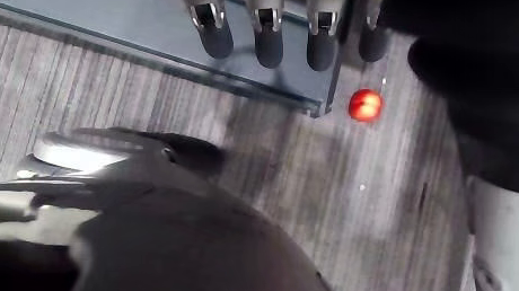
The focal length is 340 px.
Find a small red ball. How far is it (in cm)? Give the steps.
Location: (366, 103)
Endpoints: (349, 105), (381, 105)
Apparent size = 381 - 349 = 32 px
Physical size ~ 5.2 cm
Depth = focal length * physical size / apparent size = 340 * 5.2 / 32 = 55.2 cm
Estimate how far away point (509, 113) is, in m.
0.07
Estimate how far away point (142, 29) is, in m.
0.40
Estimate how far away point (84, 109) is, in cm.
49.0
